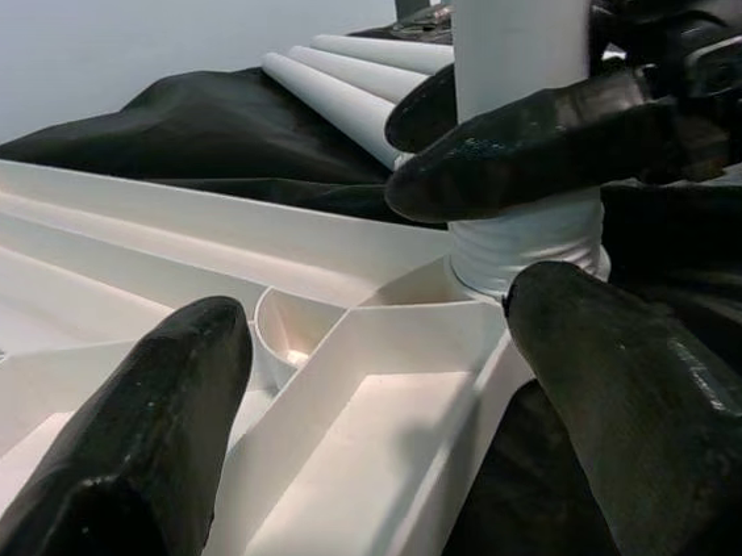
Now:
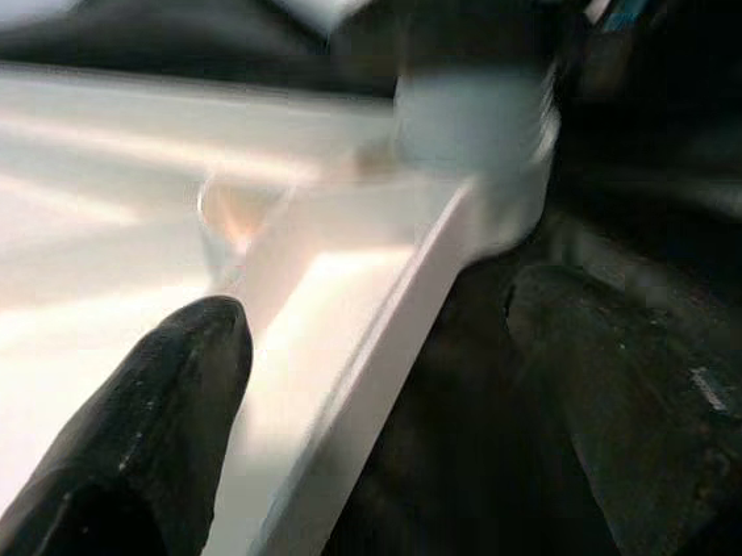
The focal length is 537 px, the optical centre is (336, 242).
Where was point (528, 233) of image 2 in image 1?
hidden
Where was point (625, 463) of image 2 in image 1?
on the gripper
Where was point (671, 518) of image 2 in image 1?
on the gripper
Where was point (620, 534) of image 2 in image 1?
on the gripper
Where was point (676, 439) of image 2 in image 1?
on the gripper
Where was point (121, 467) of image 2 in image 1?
on the gripper
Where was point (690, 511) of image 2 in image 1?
on the gripper
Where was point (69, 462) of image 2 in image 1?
on the gripper
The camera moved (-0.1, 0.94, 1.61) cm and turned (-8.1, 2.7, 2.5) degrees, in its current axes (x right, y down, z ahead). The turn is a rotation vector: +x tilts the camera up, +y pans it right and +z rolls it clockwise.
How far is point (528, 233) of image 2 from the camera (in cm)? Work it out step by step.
Match in image 1: hidden, so can't triangulate
Depth by eye ≈ 19.9 cm
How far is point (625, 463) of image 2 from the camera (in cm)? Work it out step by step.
Match in image 1: it moves with the camera, so can't triangulate
Depth by eye ≈ 7.2 cm
